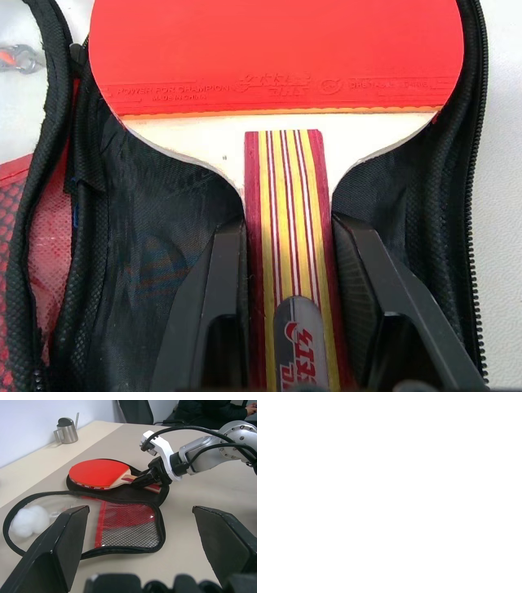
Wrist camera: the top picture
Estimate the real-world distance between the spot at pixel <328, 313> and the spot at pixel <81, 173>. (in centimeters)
10
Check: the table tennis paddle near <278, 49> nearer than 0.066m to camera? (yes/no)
No.
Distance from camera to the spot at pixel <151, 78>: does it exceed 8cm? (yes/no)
Yes.
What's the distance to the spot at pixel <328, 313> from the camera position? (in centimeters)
8
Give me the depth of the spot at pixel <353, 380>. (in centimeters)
7
